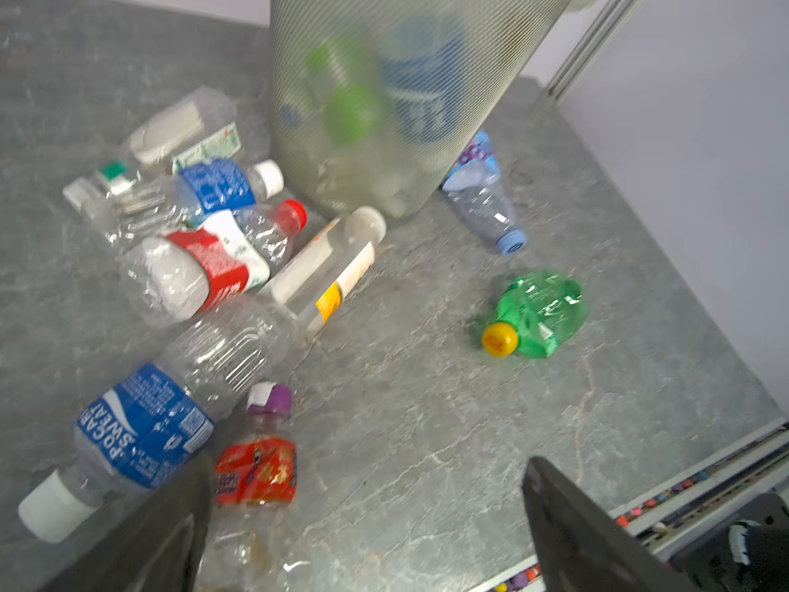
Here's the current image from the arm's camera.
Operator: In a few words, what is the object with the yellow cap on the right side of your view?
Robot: A crushed green plastic bottle
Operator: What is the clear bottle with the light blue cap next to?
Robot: It is next to the mesh bin.
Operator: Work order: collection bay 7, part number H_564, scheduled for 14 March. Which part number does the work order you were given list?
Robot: The work order lists part number H_564.
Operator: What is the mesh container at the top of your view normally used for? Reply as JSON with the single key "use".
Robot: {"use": "holding waste or items to be recycled"}
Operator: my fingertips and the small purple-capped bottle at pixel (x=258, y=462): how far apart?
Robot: 14.2 centimeters.
